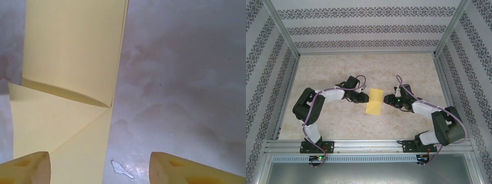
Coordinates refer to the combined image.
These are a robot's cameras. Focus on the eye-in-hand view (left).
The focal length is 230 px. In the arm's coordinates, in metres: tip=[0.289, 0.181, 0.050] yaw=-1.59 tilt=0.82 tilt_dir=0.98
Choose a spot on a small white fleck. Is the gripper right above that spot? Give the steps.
Small white fleck: at (122, 169)
Where the gripper would land: (149, 141)
Offset right in the picture ~ -0.019 m
Offset up in the picture ~ -0.021 m
Picture right, in the arm's axes = (cos(yaw), sin(yaw)) = (cos(-1.59), sin(-1.59)) = (-0.019, -1.000)
Picture up, in the arm's axes = (-sin(yaw), cos(yaw)) = (1.000, -0.019)
Move = offset right * picture right + offset up * picture up = -0.019 * (-0.019, -1.000) + (-0.021) * (1.000, -0.019) = (-0.021, 0.019) m
New position = tip + move = (0.289, 0.181) + (-0.021, 0.019) = (0.268, 0.200) m
Length of the move = sqrt((-0.021)**2 + 0.019**2) = 0.028 m
Lined up (within 0.02 m)? 0.028 >= 0.02, so no
